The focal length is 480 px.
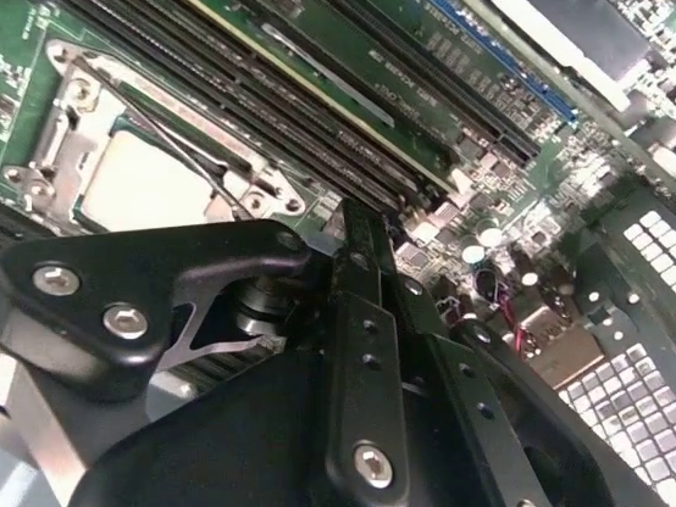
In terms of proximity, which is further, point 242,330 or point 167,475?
point 242,330

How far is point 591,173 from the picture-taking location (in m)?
0.177

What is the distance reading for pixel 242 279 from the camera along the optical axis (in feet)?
0.347

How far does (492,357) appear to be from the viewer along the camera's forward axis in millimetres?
109

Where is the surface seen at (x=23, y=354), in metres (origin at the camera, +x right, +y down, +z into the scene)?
(-0.045, 0.014, 0.066)

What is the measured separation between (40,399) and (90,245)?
0.085ft

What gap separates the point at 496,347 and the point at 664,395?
7.8 centimetres

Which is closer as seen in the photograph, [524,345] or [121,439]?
[121,439]

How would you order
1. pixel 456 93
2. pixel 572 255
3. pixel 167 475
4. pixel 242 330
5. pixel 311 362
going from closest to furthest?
1. pixel 167 475
2. pixel 311 362
3. pixel 242 330
4. pixel 456 93
5. pixel 572 255

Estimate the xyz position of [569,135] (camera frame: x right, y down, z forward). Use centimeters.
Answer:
(8.0, -4.1, 16.9)

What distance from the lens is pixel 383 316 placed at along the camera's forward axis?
98mm

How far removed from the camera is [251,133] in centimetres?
17.1

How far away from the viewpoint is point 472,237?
19.0cm

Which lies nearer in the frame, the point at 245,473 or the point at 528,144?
the point at 245,473

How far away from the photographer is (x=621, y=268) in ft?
0.555

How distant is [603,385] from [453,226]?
0.077m

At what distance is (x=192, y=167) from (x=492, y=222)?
0.114 meters

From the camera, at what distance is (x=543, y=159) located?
0.571ft

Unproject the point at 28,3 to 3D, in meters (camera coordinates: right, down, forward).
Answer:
(-0.100, -0.081, 0.152)

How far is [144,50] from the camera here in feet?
0.508

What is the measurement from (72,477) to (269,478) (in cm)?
2.6

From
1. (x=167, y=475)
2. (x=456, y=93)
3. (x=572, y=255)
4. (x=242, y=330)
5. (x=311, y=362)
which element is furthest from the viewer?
(x=572, y=255)
